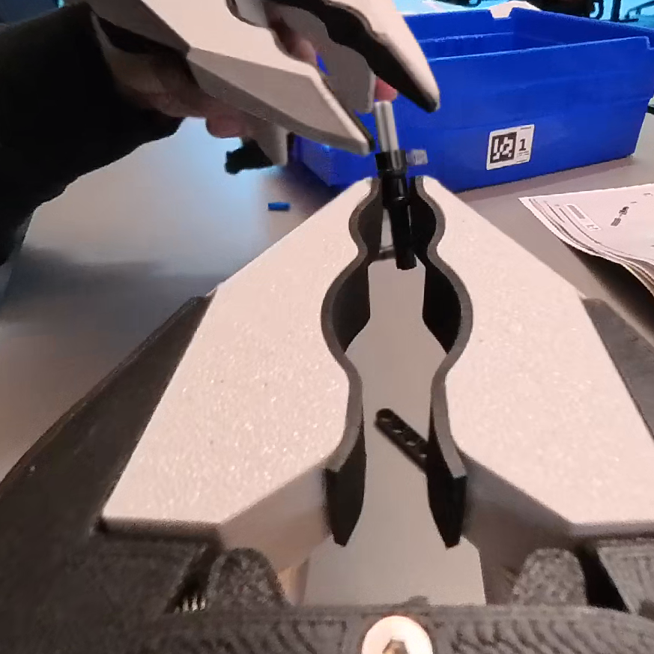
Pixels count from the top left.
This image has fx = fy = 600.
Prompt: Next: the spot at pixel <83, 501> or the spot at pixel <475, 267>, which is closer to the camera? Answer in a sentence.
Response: Between the spot at pixel <83, 501> and the spot at pixel <475, 267>, the one closer to the camera is the spot at pixel <83, 501>.

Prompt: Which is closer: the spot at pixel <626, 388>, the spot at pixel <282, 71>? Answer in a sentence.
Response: The nearer to the camera, of the spot at pixel <626, 388> and the spot at pixel <282, 71>, is the spot at pixel <626, 388>.

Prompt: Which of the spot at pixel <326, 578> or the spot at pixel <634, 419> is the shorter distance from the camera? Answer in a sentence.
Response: Looking at the spot at pixel <326, 578> and the spot at pixel <634, 419>, what sits nearer the lens is the spot at pixel <634, 419>.

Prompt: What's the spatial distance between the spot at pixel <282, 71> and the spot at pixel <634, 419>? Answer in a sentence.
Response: The estimated distance from the spot at pixel <634, 419> to the spot at pixel <282, 71> is 14.0 cm.

